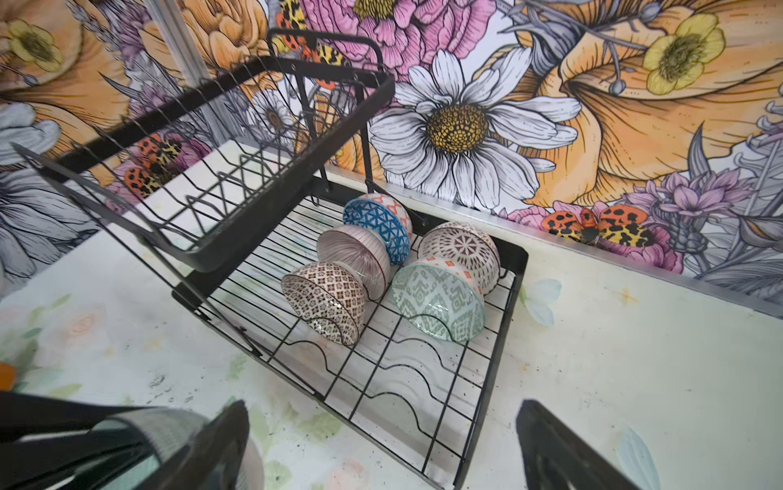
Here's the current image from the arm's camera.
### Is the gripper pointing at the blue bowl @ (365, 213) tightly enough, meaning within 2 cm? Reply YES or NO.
NO

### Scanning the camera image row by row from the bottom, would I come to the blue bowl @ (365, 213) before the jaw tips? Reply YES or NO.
NO.

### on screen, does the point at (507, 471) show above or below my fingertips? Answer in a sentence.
In the photo, the point at (507, 471) is below the fingertips.

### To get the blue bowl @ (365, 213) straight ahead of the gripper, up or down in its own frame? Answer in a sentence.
In the tool frame, pointing straight at the blue bowl @ (365, 213) requires the gripper to move down.

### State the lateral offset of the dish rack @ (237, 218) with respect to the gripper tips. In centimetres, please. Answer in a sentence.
Lining my fingers up with the dish rack takes a sideways move of 9.1 cm left.

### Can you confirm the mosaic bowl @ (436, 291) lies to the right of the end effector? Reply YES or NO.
YES

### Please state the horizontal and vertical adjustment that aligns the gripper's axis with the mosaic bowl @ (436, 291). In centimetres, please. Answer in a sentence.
To center the mosaic bowl @ (436, 291) on the tool axis, the gripper moves 7.7 cm right and 12.2 cm down.

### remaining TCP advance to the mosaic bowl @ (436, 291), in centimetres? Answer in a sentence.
Measured along the approach axis, the fingertips are short of the mosaic bowl @ (436, 291) by 26.0 cm.

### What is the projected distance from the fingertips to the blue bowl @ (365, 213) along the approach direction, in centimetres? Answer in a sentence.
The remaining forward travel before the fingers are even with the blue bowl @ (365, 213) is 30.8 cm.

